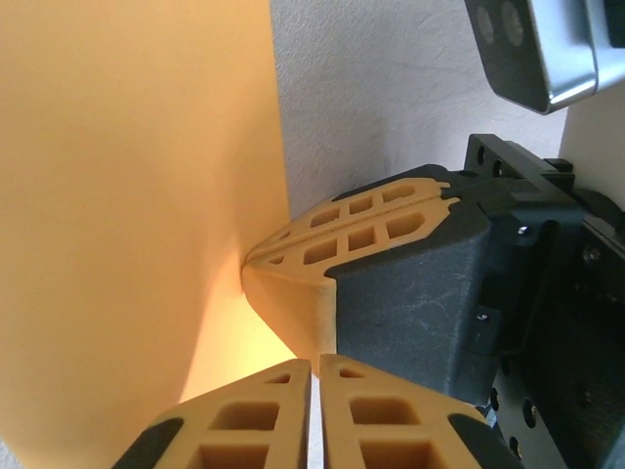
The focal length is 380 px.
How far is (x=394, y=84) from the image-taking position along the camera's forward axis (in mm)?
137

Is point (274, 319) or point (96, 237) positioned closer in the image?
point (96, 237)

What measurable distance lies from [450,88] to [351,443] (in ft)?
0.491

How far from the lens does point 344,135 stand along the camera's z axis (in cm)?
13.0

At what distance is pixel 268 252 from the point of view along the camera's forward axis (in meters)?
0.117

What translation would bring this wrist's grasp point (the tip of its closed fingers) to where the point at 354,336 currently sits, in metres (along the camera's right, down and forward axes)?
(0.011, -0.008, 0.003)

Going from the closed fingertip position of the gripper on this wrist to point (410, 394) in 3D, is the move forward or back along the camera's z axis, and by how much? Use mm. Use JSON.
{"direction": "back", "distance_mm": 23}

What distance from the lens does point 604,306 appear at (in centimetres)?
8.0

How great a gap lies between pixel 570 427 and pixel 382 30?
0.121m

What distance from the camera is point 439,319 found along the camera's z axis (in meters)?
0.093

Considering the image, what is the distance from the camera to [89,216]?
0.086 m

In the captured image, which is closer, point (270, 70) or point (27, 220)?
point (27, 220)

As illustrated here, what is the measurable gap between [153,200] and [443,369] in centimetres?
8.7

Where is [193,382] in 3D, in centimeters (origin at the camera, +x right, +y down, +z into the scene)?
(-3.8, 5.0, 12.6)

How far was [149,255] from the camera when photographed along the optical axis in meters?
0.099

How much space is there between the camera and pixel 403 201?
0.356ft

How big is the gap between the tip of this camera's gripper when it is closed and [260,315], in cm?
3.2

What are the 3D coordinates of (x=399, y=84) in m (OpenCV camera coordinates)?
(0.033, -0.054, 0.139)

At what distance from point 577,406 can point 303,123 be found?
9.9 centimetres

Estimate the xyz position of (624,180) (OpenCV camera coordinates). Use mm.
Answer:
(75, -12, 90)

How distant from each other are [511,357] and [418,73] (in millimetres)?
103

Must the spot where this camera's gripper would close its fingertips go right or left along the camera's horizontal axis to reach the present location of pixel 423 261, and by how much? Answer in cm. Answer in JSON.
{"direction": "right", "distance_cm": 2.5}

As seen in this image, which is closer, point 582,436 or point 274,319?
point 582,436

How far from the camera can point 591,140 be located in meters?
0.100

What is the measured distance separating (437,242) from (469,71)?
11.5 centimetres
